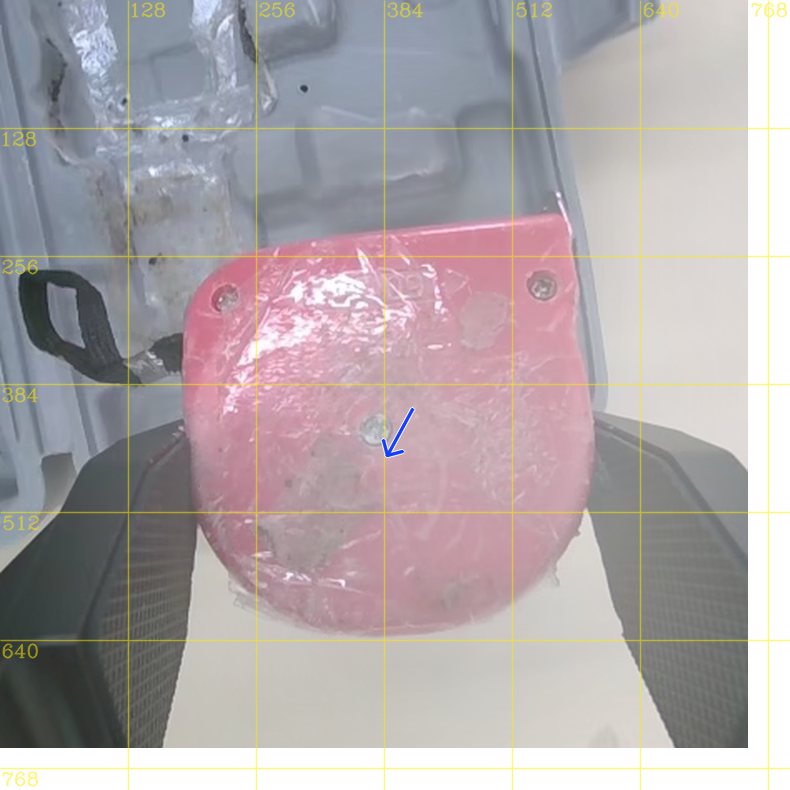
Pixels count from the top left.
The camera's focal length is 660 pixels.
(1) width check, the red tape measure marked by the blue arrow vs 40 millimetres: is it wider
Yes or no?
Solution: Yes
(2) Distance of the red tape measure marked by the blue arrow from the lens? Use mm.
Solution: 89
